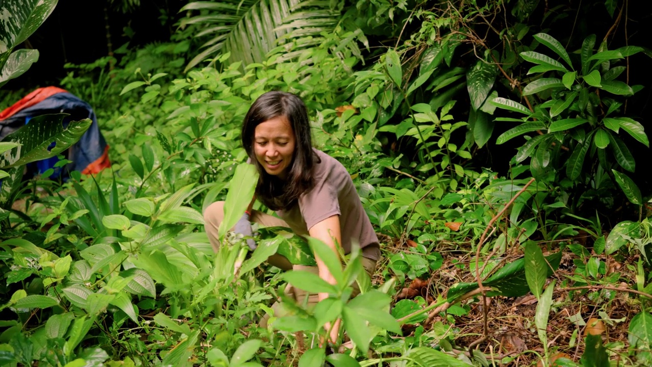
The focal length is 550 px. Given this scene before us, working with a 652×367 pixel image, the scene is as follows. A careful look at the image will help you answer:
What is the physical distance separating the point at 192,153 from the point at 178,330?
4.15 ft

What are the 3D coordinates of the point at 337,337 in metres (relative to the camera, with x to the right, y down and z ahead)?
(0.03, 0.35, 1.24)

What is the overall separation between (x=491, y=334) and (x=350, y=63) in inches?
68.7

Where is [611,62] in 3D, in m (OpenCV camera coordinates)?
(1.04, -0.44, 2.01)

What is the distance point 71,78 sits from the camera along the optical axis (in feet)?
17.5

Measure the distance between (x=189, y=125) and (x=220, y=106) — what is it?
0.60ft

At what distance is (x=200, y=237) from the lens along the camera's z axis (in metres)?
2.07

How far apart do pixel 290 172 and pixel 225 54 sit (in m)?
1.52

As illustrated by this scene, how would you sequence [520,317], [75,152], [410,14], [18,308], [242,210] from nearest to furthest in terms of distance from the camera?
[242,210]
[18,308]
[520,317]
[410,14]
[75,152]

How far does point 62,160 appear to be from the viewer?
8.23 feet

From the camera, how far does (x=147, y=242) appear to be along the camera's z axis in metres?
1.48

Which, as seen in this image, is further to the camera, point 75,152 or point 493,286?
point 75,152

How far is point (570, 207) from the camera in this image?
2135 mm

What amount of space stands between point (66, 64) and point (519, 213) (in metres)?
4.63

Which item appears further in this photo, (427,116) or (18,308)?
(427,116)

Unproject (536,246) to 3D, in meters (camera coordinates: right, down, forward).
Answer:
(0.48, 0.14, 1.26)

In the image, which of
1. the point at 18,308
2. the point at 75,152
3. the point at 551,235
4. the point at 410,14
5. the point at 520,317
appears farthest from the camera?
the point at 75,152

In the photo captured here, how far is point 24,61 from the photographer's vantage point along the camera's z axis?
1469mm

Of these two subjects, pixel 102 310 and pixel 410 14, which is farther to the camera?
pixel 410 14

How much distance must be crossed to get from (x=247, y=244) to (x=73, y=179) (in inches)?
56.0

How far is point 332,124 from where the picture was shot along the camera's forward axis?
9.73ft

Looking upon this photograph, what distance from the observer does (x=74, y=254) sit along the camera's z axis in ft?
7.30

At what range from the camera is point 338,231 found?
1.58 metres
